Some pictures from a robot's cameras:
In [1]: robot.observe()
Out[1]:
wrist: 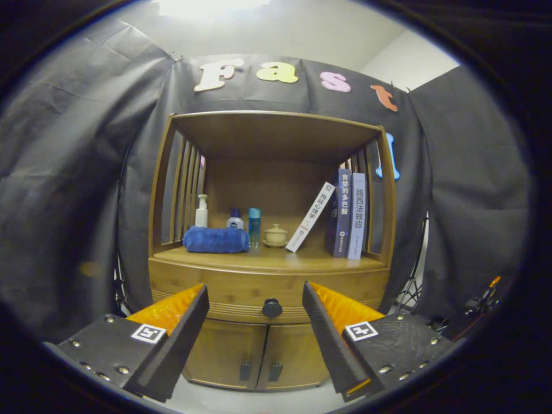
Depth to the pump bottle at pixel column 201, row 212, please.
roughly 60.3 centimetres

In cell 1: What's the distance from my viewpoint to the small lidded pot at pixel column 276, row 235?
roughly 60.1 centimetres

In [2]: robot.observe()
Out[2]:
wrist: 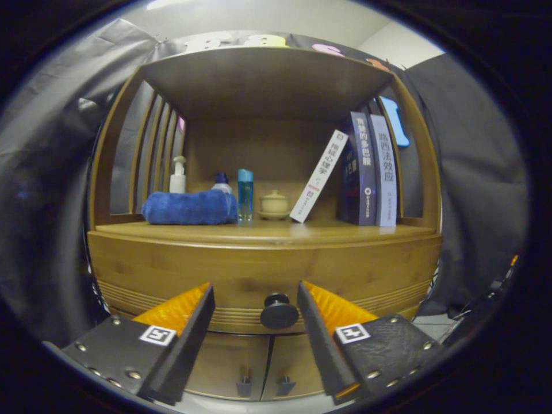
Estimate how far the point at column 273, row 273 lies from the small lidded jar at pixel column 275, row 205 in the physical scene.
roughly 27.7 centimetres

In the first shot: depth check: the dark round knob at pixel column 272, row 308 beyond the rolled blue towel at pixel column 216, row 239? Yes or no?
no

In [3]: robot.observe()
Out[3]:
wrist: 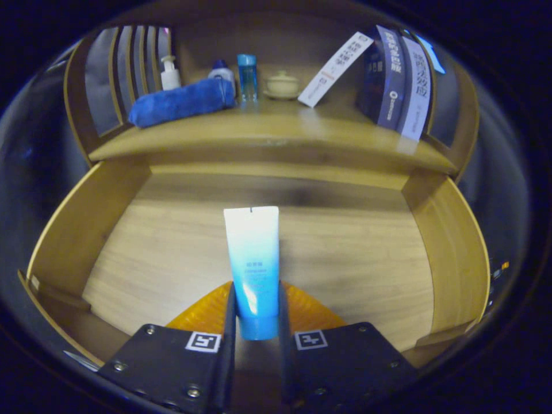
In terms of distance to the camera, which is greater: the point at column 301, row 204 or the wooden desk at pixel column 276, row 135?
the point at column 301, row 204

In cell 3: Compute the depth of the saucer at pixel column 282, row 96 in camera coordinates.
roughly 33.3 centimetres

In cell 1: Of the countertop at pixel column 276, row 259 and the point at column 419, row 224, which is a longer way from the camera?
the point at column 419, row 224

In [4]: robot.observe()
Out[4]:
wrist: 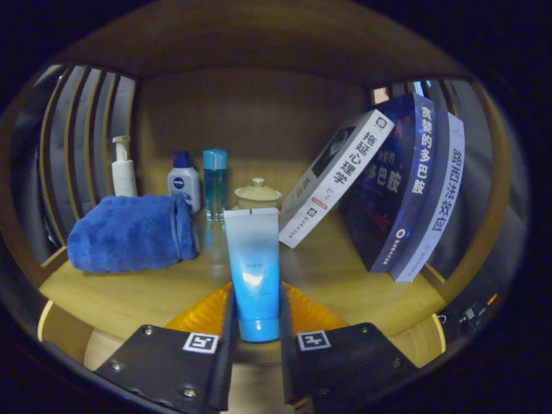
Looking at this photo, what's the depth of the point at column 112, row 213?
roughly 17.9 centimetres

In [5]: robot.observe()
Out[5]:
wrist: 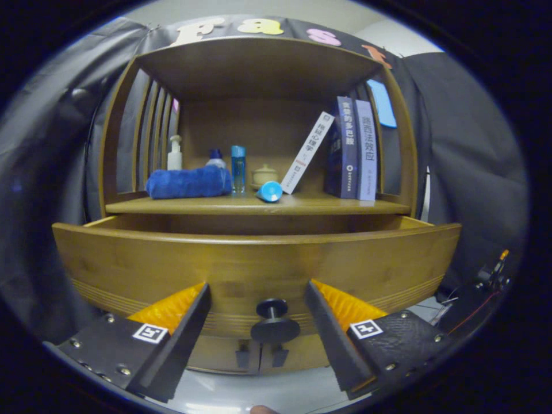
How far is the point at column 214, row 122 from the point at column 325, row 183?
roughly 42.7 centimetres

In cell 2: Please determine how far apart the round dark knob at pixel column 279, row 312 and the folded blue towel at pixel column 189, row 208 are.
roughly 23.6 centimetres

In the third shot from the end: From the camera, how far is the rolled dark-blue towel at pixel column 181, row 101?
roughly 20.9 centimetres

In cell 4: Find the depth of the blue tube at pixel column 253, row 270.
roughly 11.6 centimetres

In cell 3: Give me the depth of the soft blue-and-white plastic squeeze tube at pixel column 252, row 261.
roughly 11.8 centimetres

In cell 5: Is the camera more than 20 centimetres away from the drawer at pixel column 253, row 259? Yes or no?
no

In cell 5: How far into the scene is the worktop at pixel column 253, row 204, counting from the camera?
roughly 26.0 centimetres

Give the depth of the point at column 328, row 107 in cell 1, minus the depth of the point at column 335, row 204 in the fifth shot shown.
52.2 centimetres

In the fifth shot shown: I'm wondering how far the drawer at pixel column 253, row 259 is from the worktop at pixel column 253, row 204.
roughly 13.1 centimetres

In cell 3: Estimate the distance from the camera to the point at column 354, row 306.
roughly 16.2 centimetres

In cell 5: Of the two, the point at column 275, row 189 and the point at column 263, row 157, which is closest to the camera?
the point at column 275, row 189

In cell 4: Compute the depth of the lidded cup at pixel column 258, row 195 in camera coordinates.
roughly 30.3 centimetres

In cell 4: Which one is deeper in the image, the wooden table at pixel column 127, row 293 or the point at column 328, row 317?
the wooden table at pixel column 127, row 293

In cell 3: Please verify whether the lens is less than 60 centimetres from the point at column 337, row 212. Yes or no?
yes

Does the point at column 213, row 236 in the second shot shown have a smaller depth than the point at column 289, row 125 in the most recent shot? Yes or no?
yes

